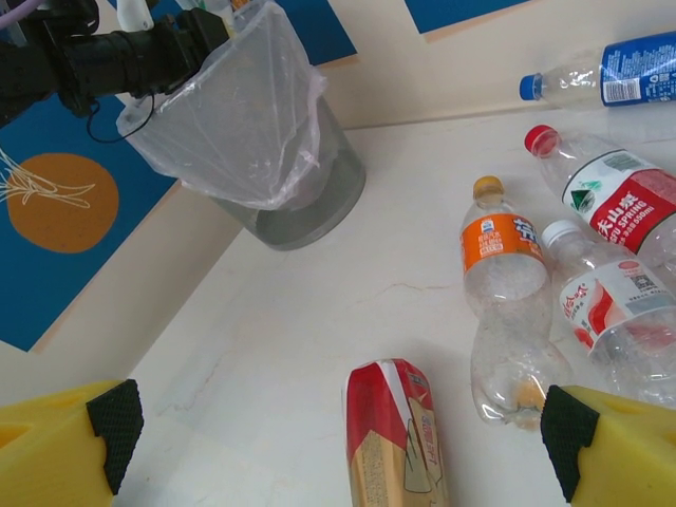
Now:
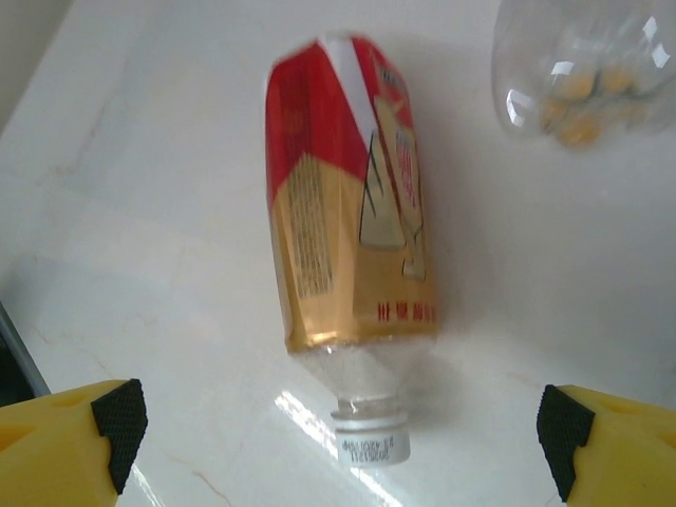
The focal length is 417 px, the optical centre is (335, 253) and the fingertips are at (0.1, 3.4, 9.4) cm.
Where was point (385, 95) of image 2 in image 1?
[414, 393]
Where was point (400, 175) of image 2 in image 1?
[425, 444]
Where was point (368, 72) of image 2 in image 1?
[404, 381]
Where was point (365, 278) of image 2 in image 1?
out of view
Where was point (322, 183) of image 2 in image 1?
[382, 450]
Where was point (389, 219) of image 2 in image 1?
[420, 473]
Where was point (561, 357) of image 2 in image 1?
out of view
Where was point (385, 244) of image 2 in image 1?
[418, 491]
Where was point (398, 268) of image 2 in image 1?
[427, 505]
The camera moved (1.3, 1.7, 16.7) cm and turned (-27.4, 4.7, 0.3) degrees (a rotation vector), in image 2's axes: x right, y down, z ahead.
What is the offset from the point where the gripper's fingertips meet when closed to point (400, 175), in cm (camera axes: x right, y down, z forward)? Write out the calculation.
Same point in image 1: (425, 444)
Lens distortion: too large to triangulate
Depth: about 17.6 cm
Right of the camera = (x - centre x) * depth / focal length = (400 - 335) * 17.6 / 417 = 2.7 cm
Down from the camera = (y - centre y) * depth / focal length = (175 - 253) * 17.6 / 417 = -3.3 cm
From the fingertips = (right, down, depth) - fingertips = (2.7, -3.3, 17.6) - (0.1, 3.4, 9.4) = (2.6, -6.7, 8.2) cm
Between the fingers? no
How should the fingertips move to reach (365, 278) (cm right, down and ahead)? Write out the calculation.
Same point in image 1: out of view, so can't triangulate
Depth: about 15.5 cm
Right of the camera = (x - centre x) * depth / focal length = (365 - 335) * 15.5 / 417 = 1.1 cm
Down from the camera = (y - centre y) * depth / focal length = (278 - 253) * 15.5 / 417 = 0.9 cm
From the fingertips = (right, down, depth) - fingertips = (1.1, 0.9, 15.5) - (0.1, 3.4, 9.4) = (1.0, -2.5, 6.1) cm
Between the fingers? no
